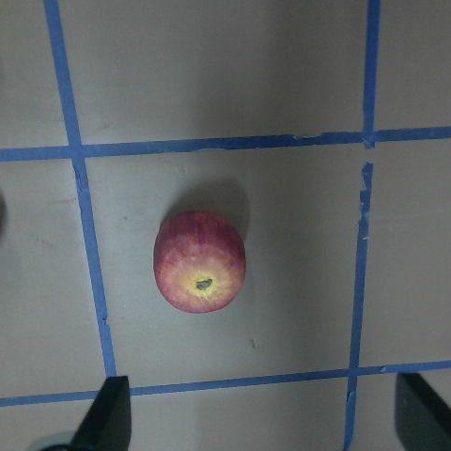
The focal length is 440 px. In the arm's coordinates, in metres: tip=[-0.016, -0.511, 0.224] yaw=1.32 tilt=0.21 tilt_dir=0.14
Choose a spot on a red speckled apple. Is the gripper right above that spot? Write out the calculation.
Red speckled apple: at (199, 262)
Where the gripper would land: (224, 231)
Error right in the picture ~ -0.021 m
Error up in the picture ~ -0.017 m
Picture right, in the arm's axes = (cos(yaw), sin(yaw)) = (cos(1.32), sin(1.32)) = (0.248, 0.969)
Picture up, in the arm's axes = (-sin(yaw), cos(yaw)) = (-0.969, 0.248)
Move = error right * picture right + error up * picture up = -0.021 * (0.248, 0.969) + (-0.017) * (-0.969, 0.248) = (0.011, -0.025) m
Target = tip + move = (-0.016, -0.511) + (0.011, -0.025) = (-0.005, -0.536) m
Length of the move = sqrt(0.011**2 + (-0.025)**2) = 0.027 m
Lined up (within 0.02 m)? 0.027 >= 0.02, so no
